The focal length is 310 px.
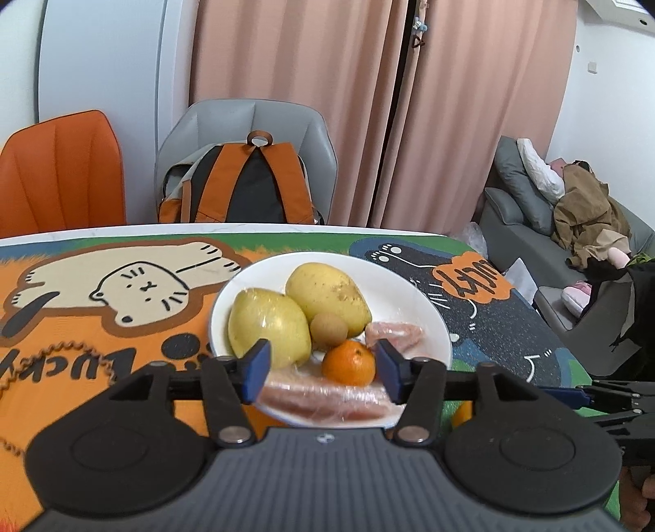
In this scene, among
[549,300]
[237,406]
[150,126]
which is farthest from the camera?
[549,300]

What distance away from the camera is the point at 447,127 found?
148.4 cm

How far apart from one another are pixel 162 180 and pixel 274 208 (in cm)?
30.3

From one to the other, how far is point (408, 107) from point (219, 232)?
135.9 cm

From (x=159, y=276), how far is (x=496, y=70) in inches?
79.15

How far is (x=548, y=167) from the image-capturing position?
5.175ft

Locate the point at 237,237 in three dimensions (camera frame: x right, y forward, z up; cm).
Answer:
(-12.2, 41.3, 5.0)

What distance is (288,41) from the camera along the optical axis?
108.0 centimetres

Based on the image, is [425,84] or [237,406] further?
[425,84]

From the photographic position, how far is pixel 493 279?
431mm

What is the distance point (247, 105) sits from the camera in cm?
73.7

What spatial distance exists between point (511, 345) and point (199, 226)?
451 millimetres

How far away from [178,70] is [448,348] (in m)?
1.09

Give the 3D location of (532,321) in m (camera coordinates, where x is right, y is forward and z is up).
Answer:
(0.294, 0.353, -0.070)

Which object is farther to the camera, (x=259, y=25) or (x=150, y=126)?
(x=259, y=25)

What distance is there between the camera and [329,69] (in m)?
1.20

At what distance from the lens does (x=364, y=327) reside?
0.818 ft

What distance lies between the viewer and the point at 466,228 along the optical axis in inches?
77.44

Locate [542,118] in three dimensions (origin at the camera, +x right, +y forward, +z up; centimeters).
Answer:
(162.4, 161.5, 114.8)

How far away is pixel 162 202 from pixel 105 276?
14.95 inches

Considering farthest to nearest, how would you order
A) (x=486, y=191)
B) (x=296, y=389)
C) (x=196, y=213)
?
(x=486, y=191) → (x=196, y=213) → (x=296, y=389)

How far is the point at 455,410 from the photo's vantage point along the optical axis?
226 millimetres

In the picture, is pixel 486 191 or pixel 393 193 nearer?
pixel 393 193
